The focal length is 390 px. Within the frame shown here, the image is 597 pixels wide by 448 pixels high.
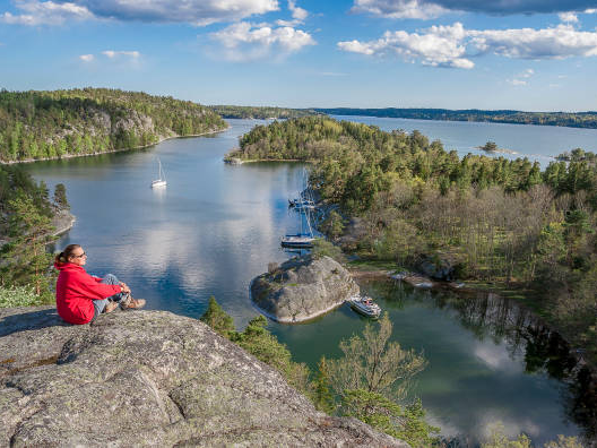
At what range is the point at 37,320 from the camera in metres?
8.01

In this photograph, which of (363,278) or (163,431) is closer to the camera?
(163,431)

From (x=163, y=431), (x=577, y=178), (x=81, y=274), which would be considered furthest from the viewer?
(x=577, y=178)

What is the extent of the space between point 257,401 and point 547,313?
43412 millimetres

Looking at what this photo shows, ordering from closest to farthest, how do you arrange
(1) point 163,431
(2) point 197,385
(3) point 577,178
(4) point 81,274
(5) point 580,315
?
(1) point 163,431 → (2) point 197,385 → (4) point 81,274 → (5) point 580,315 → (3) point 577,178

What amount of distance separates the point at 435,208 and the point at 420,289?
50.3 feet

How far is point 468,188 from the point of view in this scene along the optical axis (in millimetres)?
60341

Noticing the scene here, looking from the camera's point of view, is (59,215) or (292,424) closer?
(292,424)

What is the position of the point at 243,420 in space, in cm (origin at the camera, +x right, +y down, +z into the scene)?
(-84, 303, 604)

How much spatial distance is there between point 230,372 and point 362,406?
36.1 feet

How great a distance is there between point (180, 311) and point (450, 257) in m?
34.6

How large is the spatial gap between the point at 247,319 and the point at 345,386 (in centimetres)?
1712

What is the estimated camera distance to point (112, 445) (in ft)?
16.3

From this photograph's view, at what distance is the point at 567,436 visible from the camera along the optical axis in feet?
85.2

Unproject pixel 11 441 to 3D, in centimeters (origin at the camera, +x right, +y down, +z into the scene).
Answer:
(-339, 258, 464)

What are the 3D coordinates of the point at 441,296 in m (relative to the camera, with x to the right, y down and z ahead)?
(16.81, 8.58, 46.03)

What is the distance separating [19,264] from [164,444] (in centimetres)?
3453

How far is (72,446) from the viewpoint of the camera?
4.71 metres

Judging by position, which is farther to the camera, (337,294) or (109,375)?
(337,294)

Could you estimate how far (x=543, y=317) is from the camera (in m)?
40.7

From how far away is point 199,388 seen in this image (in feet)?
21.1

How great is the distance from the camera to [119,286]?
27.9 ft

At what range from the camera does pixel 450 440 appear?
25.3 metres
